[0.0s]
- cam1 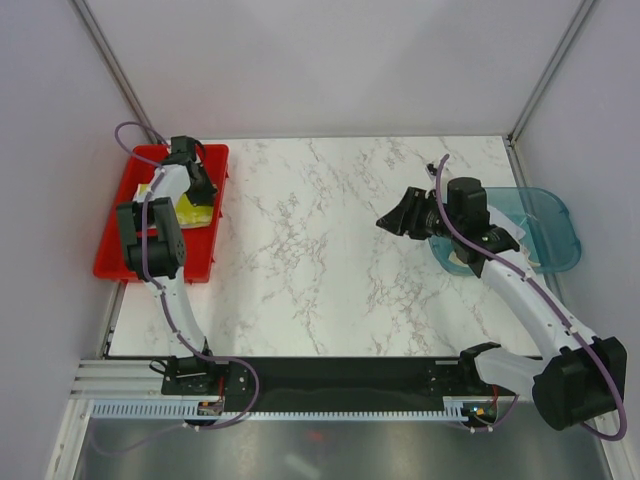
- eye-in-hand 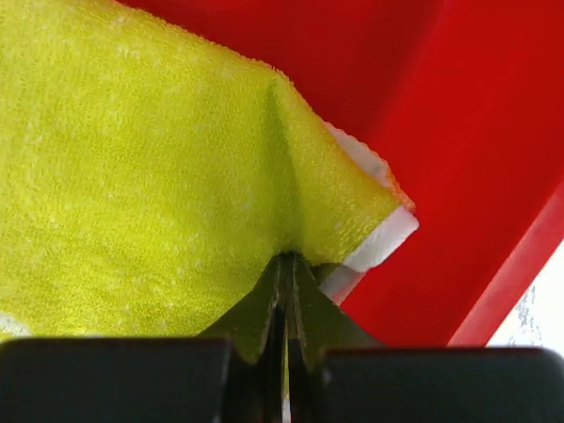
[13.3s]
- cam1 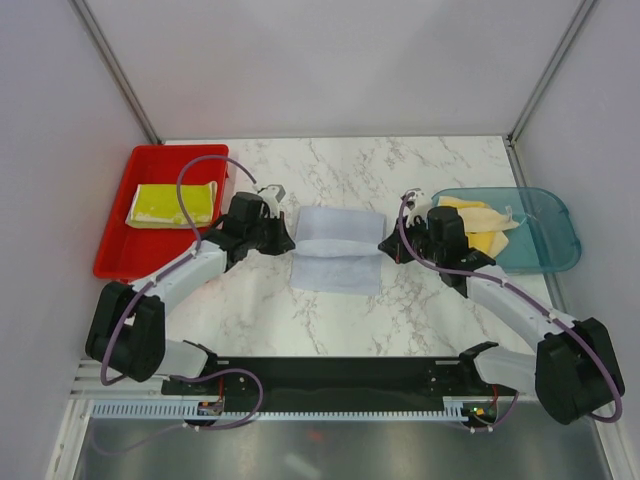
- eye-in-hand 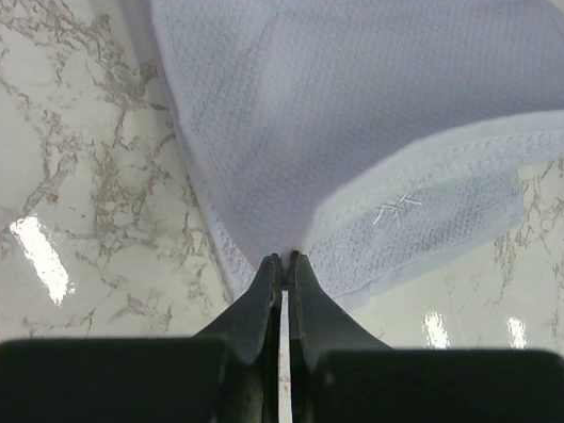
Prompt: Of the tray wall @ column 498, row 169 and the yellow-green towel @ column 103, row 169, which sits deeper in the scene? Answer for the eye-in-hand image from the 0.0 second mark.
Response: yellow-green towel

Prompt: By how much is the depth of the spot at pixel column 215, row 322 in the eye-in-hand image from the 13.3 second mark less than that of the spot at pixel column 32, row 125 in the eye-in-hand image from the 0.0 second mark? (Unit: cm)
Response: 2.8

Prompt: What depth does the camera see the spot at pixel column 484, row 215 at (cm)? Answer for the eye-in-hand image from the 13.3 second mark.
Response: 30.2

